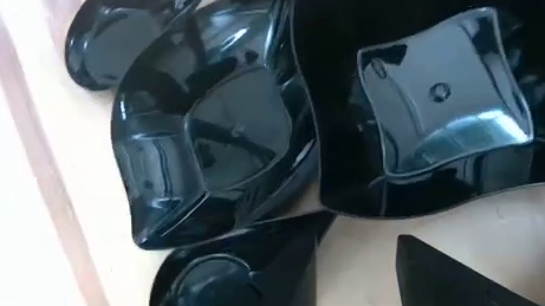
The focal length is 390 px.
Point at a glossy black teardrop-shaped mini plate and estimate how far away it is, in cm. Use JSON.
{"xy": [214, 129], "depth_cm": 13.8}
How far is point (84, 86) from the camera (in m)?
0.184
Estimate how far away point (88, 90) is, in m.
0.191
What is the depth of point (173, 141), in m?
0.142
